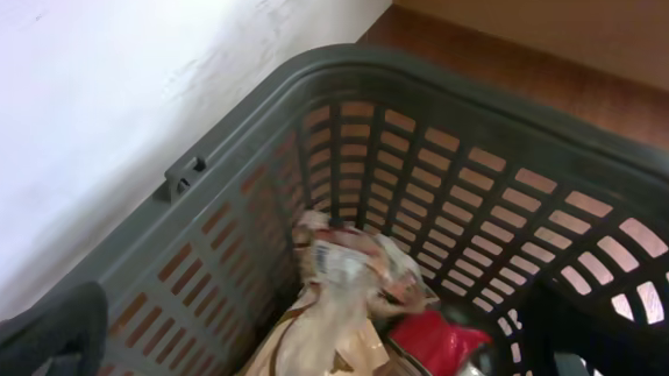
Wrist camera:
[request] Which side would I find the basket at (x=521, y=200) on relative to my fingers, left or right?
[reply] right
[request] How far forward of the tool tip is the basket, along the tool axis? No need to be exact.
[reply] 17 cm
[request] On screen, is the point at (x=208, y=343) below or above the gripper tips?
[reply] below
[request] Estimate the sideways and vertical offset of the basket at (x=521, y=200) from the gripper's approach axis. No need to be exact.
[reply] 14 cm to the right / 7 cm down
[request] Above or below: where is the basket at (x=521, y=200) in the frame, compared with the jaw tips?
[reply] above
